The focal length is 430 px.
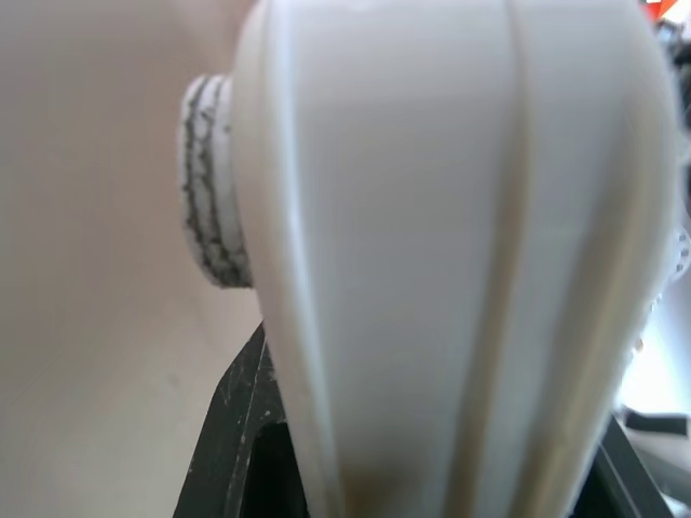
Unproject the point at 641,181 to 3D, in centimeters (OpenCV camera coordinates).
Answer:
(3.6, -1.0, 5.2)

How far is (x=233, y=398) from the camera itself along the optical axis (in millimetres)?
65

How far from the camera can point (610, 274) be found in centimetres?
5.5

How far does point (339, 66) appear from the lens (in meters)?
0.052

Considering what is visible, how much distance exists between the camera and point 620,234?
0.175 ft

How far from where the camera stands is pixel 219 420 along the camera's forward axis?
63 millimetres

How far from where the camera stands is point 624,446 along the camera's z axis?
0.211 feet

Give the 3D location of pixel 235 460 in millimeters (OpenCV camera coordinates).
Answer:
(-15, 28, 58)

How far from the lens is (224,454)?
0.059m

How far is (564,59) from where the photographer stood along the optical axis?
51 mm

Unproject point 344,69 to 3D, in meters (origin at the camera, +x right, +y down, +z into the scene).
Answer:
(0.000, -0.024, 0.052)

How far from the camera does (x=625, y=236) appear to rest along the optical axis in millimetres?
53
